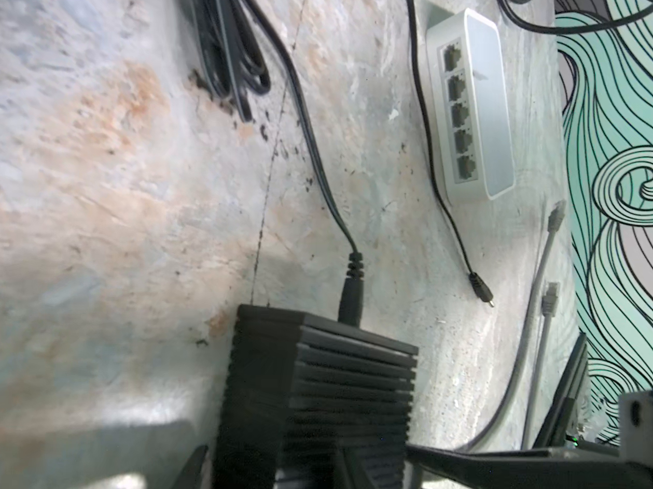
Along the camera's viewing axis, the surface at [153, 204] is 86 mm out.
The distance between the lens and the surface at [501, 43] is 363 mm.
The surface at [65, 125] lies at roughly 71 mm from the camera.
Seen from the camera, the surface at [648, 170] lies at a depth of 621 mm.
